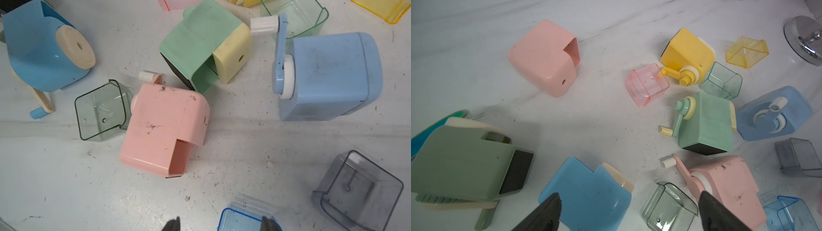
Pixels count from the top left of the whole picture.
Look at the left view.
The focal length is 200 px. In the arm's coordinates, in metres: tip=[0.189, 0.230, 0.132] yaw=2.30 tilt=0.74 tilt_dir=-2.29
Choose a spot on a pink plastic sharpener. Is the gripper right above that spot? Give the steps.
Pink plastic sharpener: at (161, 126)
Where the gripper would land: (234, 201)
Gap right in the picture: about -0.061 m
Gap up in the picture: about 0.064 m
Picture right, in the arm's axes = (cos(yaw), sin(yaw)) = (cos(2.30), sin(2.30)) = (-0.666, 0.746)
Picture up, in the arm's axes = (-sin(yaw), cos(yaw)) = (-0.746, -0.666)
Move = gap right * picture right + gap up * picture up = -0.061 * (-0.666, 0.746) + 0.064 * (-0.746, -0.666) = (-0.007, -0.088) m
New position = tip + move = (0.189, 0.230) + (-0.007, -0.088) = (0.182, 0.142) m
Length of the move = sqrt((-0.007)^2 + (-0.088)^2) = 0.088 m
Lined up (within 0.02 m)? 0.088 >= 0.02, so no
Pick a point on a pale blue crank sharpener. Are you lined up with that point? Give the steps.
Pale blue crank sharpener: at (330, 74)
Where the gripper would land: (234, 201)
Gap right in the picture: about 0.078 m
Gap up in the picture: about 0.092 m
Picture right, in the arm's axes = (cos(yaw), sin(yaw)) = (cos(2.30), sin(2.30)) = (-0.666, 0.746)
Picture up, in the arm's axes = (-sin(yaw), cos(yaw)) = (-0.746, -0.666)
Move = gap right * picture right + gap up * picture up = 0.078 * (-0.666, 0.746) + 0.092 * (-0.746, -0.666) = (-0.121, -0.003) m
New position = tip + move = (0.189, 0.230) + (-0.121, -0.003) = (0.068, 0.227) m
Length of the move = sqrt((-0.121)^2 + (-0.003)^2) = 0.121 m
Lined up (within 0.02 m)? 0.121 >= 0.02, so no
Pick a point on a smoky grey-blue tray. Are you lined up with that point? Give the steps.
Smoky grey-blue tray: at (357, 197)
Where the gripper would land: (234, 201)
Gap right in the picture: about 0.124 m
Gap up in the picture: about 0.004 m
Picture right, in the arm's axes = (cos(yaw), sin(yaw)) = (cos(2.30), sin(2.30)) = (-0.666, 0.746)
Picture up, in the arm's axes = (-sin(yaw), cos(yaw)) = (-0.746, -0.666)
Move = gap right * picture right + gap up * picture up = 0.124 * (-0.666, 0.746) + 0.004 * (-0.746, -0.666) = (-0.086, 0.090) m
New position = tip + move = (0.189, 0.230) + (-0.086, 0.090) = (0.103, 0.320) m
Length of the move = sqrt((-0.086)^2 + 0.090^2) = 0.124 m
Lined up (within 0.02 m)? 0.124 >= 0.02, so no
